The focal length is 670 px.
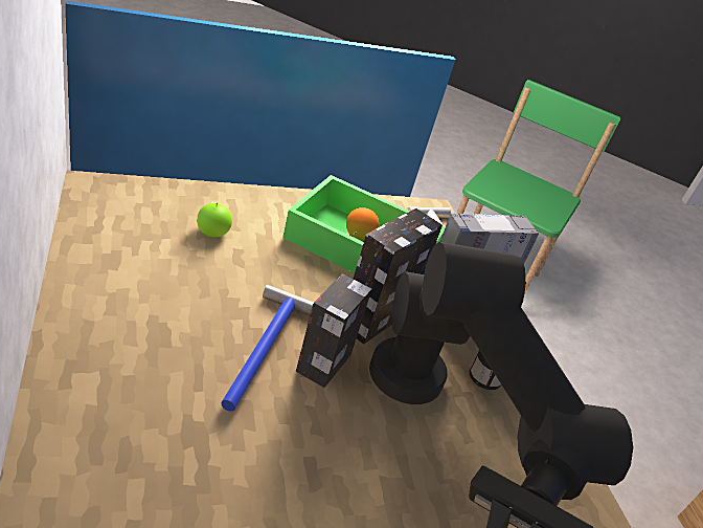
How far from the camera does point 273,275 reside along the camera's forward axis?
135.3cm

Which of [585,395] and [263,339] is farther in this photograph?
[585,395]

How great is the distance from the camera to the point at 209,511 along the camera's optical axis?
0.921m

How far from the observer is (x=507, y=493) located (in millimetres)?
836

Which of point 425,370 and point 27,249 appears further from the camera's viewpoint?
point 425,370

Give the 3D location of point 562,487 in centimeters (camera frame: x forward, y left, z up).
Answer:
(85.0, -26.7, -28.3)

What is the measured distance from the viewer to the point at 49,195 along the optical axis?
1.234 metres

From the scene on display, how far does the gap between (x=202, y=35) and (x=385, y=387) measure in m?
0.972

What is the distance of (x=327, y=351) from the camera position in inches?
43.33

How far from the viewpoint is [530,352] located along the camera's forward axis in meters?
0.900

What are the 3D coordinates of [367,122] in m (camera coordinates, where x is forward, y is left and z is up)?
(1.839, -0.044, 0.391)

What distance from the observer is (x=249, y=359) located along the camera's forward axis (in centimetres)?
112.6

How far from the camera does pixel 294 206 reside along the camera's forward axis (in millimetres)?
1429

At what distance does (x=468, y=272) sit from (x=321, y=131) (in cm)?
103.2

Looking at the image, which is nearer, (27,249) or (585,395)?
(27,249)

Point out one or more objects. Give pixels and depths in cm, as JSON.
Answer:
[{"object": "hammer", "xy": [265, 342], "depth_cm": 116.5}, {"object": "box", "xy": [333, 329], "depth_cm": 107.2}]

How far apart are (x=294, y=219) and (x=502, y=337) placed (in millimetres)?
642

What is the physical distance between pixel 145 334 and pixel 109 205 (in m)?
0.392
